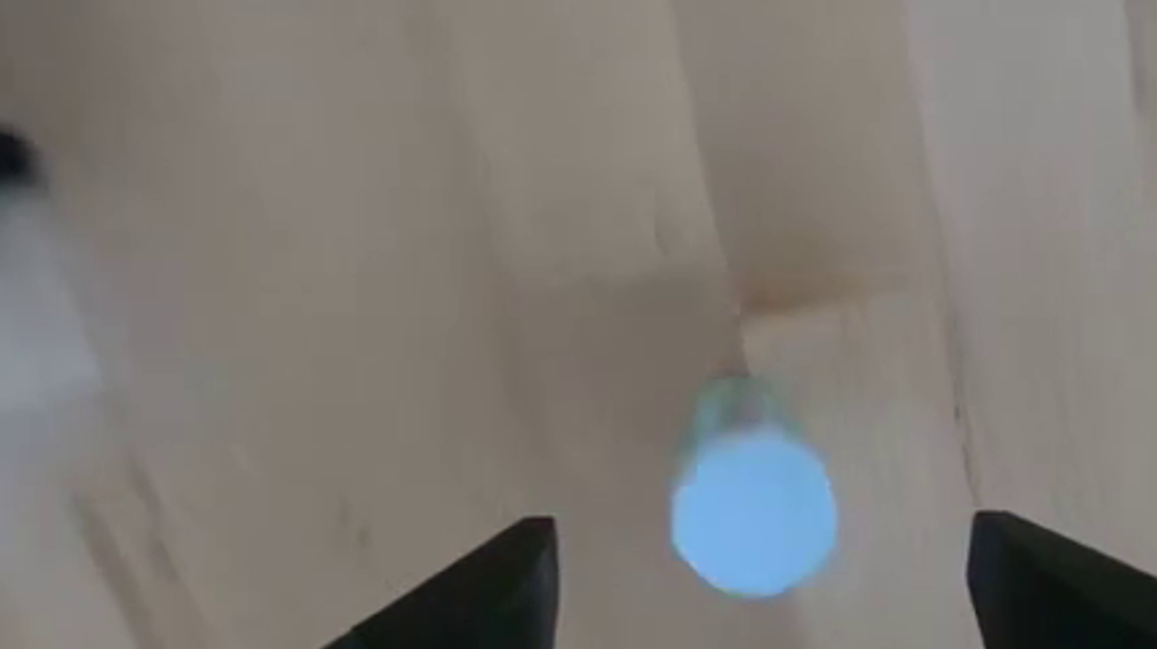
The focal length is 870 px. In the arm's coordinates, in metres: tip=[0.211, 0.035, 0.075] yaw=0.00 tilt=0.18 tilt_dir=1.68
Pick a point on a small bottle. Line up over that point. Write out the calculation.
Small bottle: pixel (752, 511)
Spot straight below the gripper: (769, 501)
Error right in the picture ≈ -0.002 m
Error up in the picture ≈ -0.002 m
Picture right, in the arm's axes = (cos(yaw), sin(yaw)) = (cos(0.00), sin(0.00)) = (1.000, 0.000)
Picture up, in the arm's axes = (-sin(yaw), cos(yaw)) = (0.000, 1.000)
Move = error right * picture right + error up * picture up = -0.002 * (1.000, 0.000) + (-0.002) * (0.000, 1.000) = (-0.002, -0.002) m
New position = tip + move = (0.211, 0.035) + (-0.002, -0.002) = (0.209, 0.033) m
Distance to move = sqrt((-0.002)^2 + (-0.002)^2) = 0.003 m
Lined up before the move (within 0.02 m)? 0.003 < 0.02, so yes
